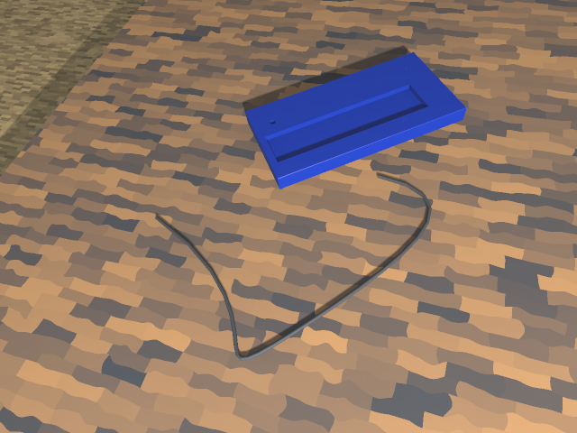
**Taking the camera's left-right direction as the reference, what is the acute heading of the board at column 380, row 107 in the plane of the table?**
Around 21 degrees

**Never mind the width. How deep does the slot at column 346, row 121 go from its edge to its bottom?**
Around 0.6 cm

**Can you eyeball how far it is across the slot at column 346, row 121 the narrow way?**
Around 3.7 cm

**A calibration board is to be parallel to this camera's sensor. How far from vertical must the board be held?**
Around 57 degrees

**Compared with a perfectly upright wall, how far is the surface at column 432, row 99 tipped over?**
Around 90 degrees

